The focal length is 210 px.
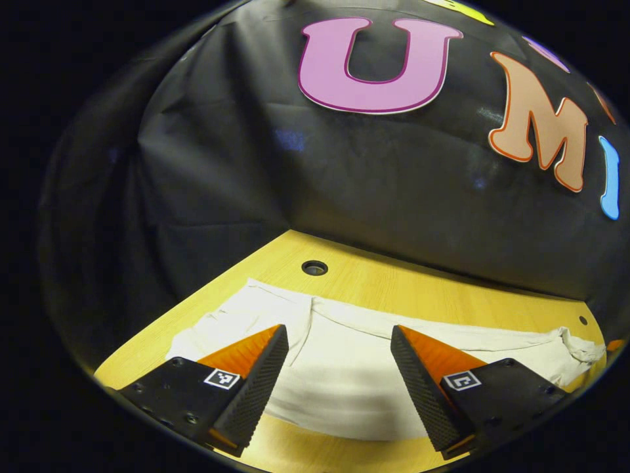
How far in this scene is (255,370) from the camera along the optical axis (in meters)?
0.08

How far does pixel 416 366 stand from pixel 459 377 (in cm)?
2.7

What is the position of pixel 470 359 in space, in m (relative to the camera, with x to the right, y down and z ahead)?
(0.078, 0.073, 0.068)

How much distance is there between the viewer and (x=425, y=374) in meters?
0.07

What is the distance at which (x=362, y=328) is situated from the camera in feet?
0.89

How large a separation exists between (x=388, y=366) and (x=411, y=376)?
186 millimetres

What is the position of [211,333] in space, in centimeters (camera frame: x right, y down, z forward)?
(-15.4, 15.4, 24.6)

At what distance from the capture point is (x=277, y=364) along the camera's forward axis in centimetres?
10.7

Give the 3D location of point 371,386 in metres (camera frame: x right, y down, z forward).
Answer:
(0.061, 0.212, 0.191)

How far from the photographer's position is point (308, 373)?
0.21 meters

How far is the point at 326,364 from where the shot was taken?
0.739ft

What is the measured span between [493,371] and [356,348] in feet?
0.76

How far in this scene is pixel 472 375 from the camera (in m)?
0.05

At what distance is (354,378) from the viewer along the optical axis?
0.20 m

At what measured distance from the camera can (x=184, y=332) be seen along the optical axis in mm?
236
